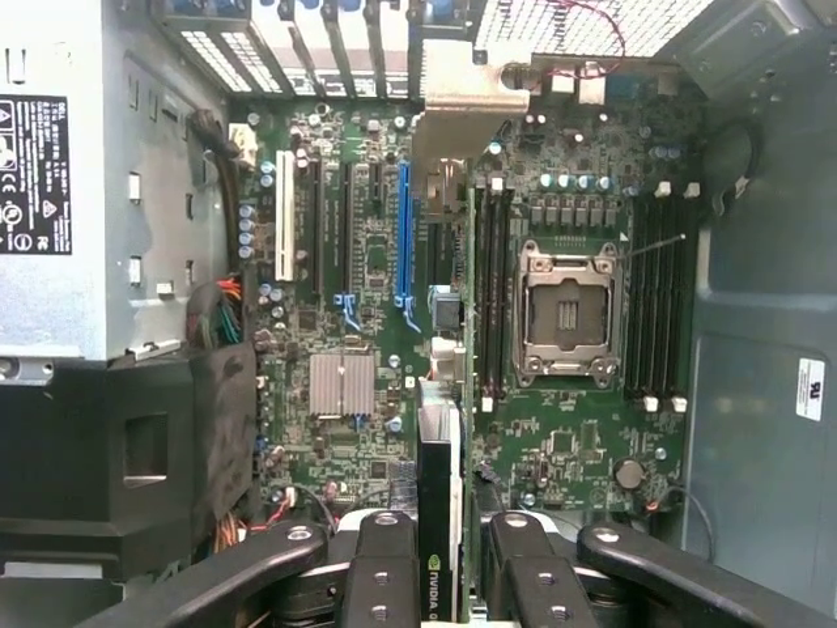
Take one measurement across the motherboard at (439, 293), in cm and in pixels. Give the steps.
Real span ≈ 30.4 cm
Endpoints: (258, 293), (691, 293)
Span in pixels = 691 - 258 = 433 px
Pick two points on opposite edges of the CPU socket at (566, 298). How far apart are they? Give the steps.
Real span ≈ 8.3 cm
Endpoints: (565, 375), (568, 256)
Span in pixels = √((568 - 565)² + (375 - 256)²) = 119 px
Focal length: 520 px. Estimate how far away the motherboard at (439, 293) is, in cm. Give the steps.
Distance = focal length × real span / span in pixels = 520 × 30.4 / 433 = 36.5 cm
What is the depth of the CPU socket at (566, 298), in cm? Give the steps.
Distance = focal length × real span / span in pixels = 520 × 8.3 / 119 = 36.3 cm
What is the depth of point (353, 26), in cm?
25.0
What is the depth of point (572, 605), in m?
0.074
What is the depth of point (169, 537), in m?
0.243
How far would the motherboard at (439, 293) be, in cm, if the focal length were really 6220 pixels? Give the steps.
Distance = focal length × real span / span in pixels = 6220 × 30.4 / 433 = 436.7 cm
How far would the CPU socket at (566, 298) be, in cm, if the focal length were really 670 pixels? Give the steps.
Distance = focal length × real span / span in pixels = 670 × 8.3 / 119 = 46.7 cm
